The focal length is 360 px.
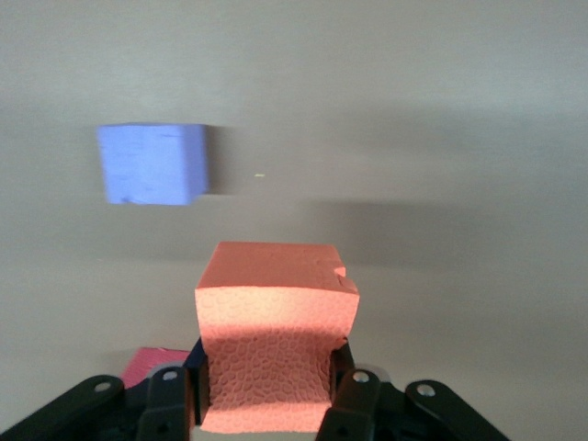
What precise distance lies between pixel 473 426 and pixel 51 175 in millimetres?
371

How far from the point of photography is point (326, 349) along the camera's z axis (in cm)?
13.6

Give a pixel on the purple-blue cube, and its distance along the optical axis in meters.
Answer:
(151, 164), 0.261 meters

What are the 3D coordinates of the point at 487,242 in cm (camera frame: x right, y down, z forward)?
(17.8, 1.6, 33.2)

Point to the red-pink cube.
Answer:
[151,365]

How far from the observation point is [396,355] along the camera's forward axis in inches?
14.65

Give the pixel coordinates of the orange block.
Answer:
(276, 313)

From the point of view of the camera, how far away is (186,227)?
13.24 inches

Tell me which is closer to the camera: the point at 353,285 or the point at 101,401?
the point at 101,401

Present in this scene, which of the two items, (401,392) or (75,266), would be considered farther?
(75,266)

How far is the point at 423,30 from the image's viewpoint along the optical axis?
11.01 inches

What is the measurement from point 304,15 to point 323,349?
25.6 centimetres

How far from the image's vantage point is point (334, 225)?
0.331 meters

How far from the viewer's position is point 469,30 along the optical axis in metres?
0.278

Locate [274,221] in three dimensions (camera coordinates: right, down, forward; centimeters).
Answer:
(-2.1, -0.2, 33.2)

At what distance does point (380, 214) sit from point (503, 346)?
0.646 ft

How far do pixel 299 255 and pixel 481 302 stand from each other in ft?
0.876

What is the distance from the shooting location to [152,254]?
0.346 meters

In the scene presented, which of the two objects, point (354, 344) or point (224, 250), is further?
point (354, 344)

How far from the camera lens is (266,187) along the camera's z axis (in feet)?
1.058
